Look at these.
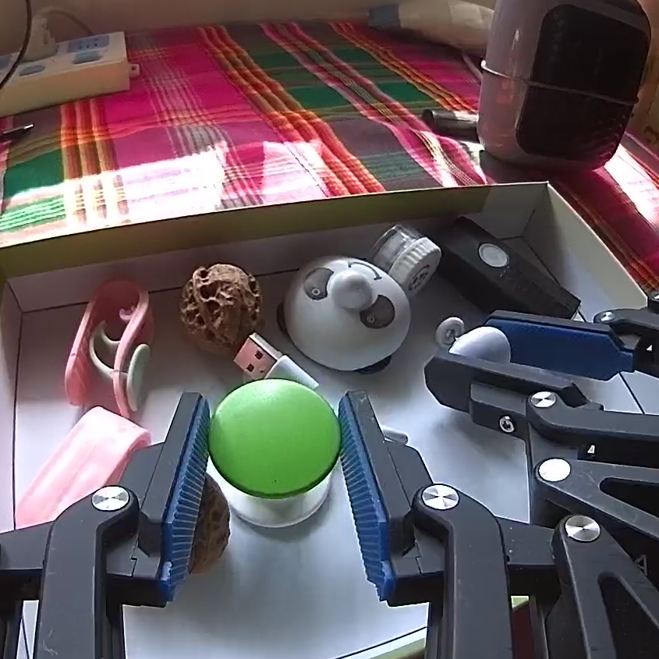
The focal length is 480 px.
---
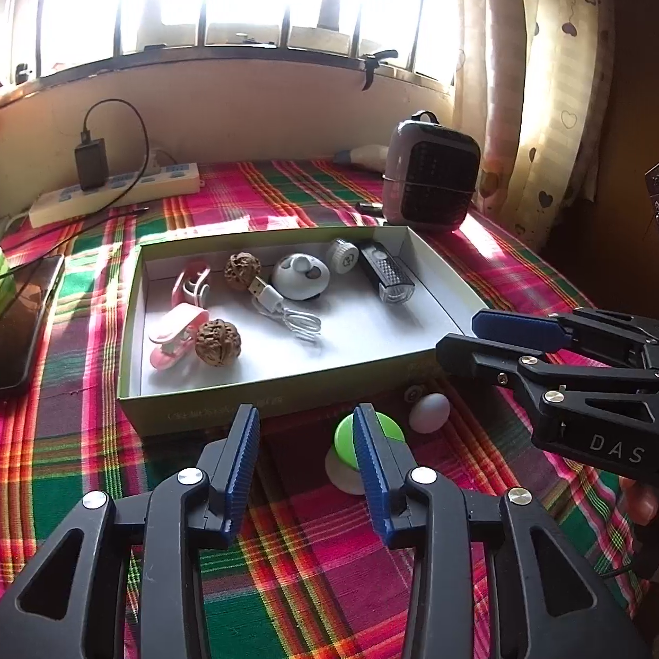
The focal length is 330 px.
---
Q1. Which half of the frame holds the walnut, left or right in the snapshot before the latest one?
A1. left

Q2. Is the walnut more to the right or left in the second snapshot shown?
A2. left

